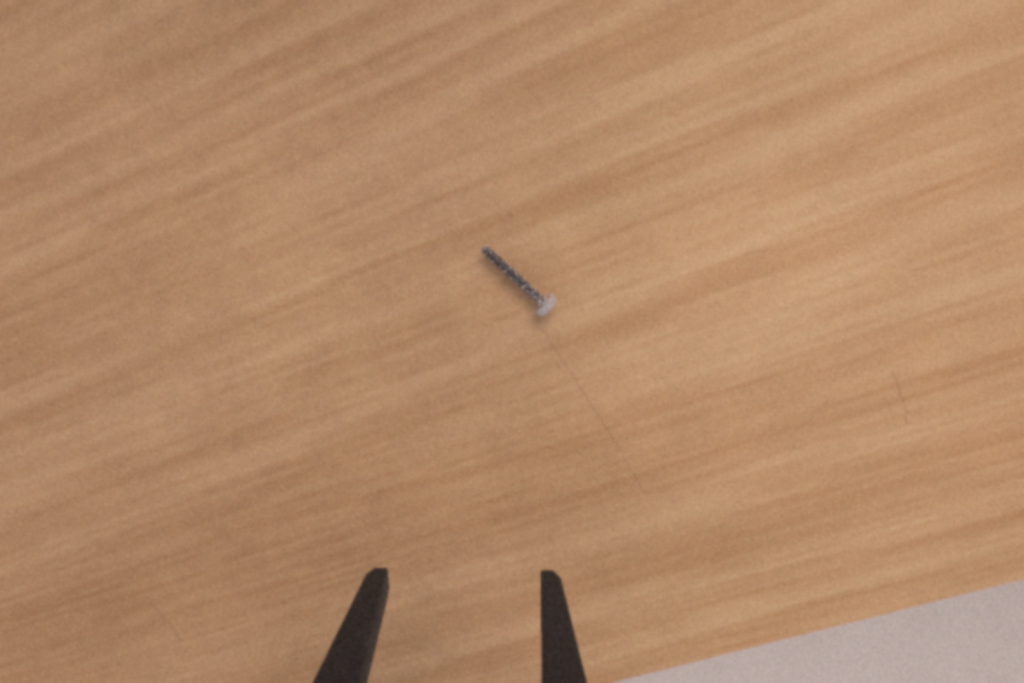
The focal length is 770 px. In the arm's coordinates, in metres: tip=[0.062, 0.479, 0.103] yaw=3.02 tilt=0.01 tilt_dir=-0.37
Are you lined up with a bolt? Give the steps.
Bolt: at (521, 282)
Spot straight below the gripper: (502, 287)
Error right in the image ≈ 0.006 m
Error up in the image ≈ 0.003 m
Image right, in the arm's axes = (cos(yaw), sin(yaw)) = (cos(3.02), sin(3.02)) = (-0.993, 0.121)
Image up, in the arm's axes = (-sin(yaw), cos(yaw)) = (-0.121, -0.993)
Move = error right × image right + error up × image up = 0.006 × (-0.993, 0.121) + 0.003 × (-0.121, -0.993) = (-0.006, -0.002) m
Goal = tip + move = (0.062, 0.479) + (-0.006, -0.002) = (0.056, 0.477) m
Distance to move = √((-0.006)² + (-0.002)²) = 0.006 m
Lined up (within 0.02 m)? 0.006 < 0.02, so yes
